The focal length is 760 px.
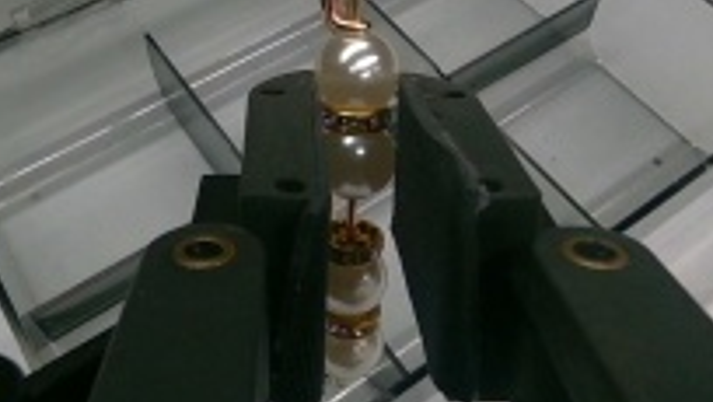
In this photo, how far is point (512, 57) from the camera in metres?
0.216

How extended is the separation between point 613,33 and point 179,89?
12.8 centimetres

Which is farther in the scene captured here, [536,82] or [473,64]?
[536,82]

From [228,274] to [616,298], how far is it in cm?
3.5

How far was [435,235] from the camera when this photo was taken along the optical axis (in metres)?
0.091

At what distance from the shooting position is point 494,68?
0.215 metres

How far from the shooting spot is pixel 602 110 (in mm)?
229

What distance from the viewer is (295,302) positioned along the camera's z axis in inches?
3.24

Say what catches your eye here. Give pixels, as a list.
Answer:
- copper wire hook [347,19]
- smoky clear plastic compartment box [683,57]

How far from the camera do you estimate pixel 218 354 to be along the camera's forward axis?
62 mm

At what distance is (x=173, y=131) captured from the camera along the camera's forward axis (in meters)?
0.218

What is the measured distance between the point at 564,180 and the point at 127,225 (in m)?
0.121

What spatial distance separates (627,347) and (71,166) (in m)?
0.180

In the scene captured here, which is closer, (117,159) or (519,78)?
(117,159)

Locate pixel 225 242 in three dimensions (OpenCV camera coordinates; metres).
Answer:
(-0.013, 0.004, 0.075)

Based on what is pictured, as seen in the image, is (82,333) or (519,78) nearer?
(82,333)

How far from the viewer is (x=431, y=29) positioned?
0.242 m

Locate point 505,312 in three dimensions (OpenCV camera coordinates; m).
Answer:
(0.016, 0.012, 0.085)
